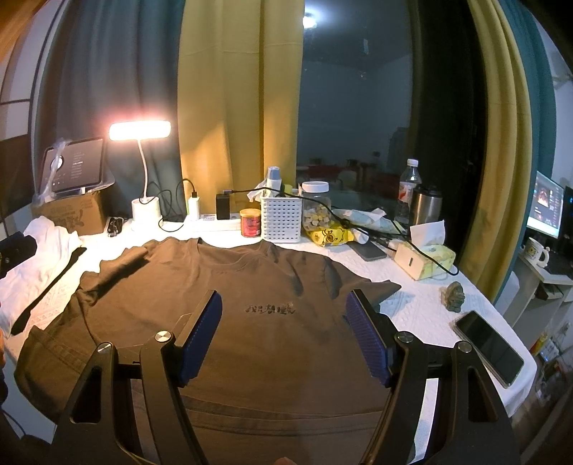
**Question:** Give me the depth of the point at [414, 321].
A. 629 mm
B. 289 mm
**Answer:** B

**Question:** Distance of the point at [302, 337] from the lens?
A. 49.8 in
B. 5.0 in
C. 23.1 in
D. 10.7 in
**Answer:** D

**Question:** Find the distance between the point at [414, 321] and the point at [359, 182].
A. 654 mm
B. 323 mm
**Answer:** A

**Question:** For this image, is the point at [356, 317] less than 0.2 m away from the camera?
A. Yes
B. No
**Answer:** A

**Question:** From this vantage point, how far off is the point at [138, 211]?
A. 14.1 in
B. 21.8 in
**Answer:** B

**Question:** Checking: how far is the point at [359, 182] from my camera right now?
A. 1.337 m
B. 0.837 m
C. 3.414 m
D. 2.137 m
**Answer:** B

